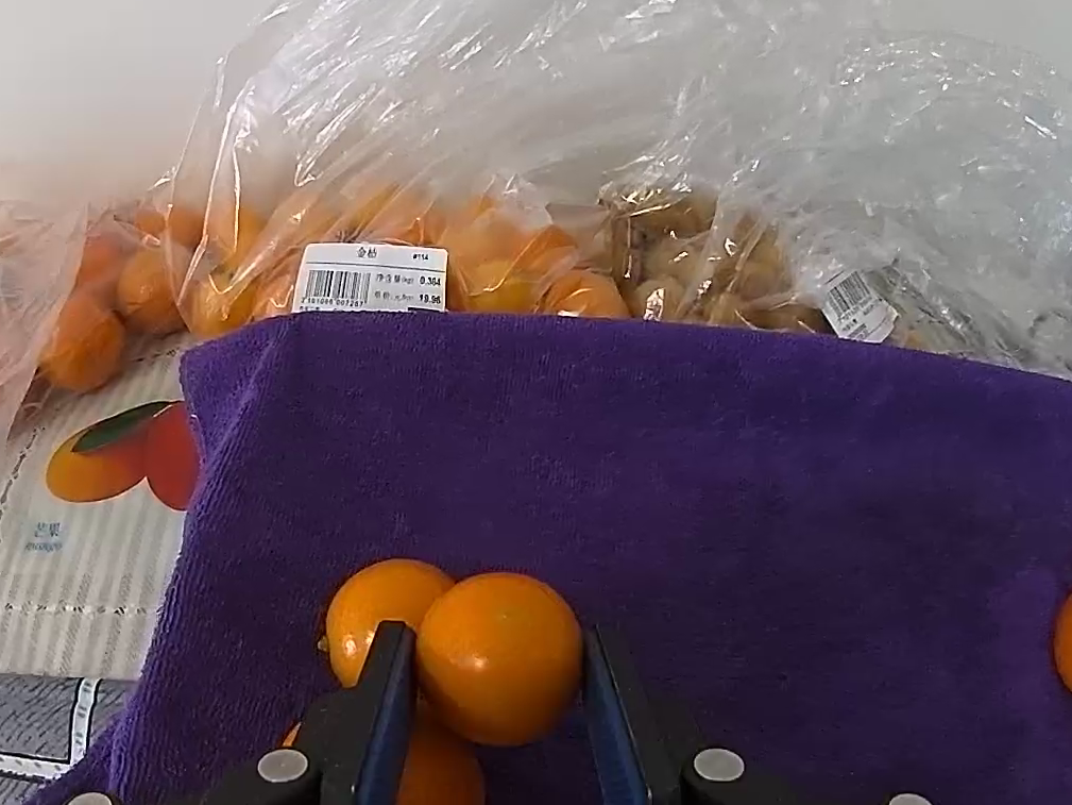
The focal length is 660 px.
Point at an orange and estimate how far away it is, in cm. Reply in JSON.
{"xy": [497, 674], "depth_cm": 9.9}
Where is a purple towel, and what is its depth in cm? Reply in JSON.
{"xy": [721, 482], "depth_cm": 18.9}
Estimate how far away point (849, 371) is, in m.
0.184
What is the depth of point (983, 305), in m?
0.214
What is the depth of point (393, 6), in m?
0.192
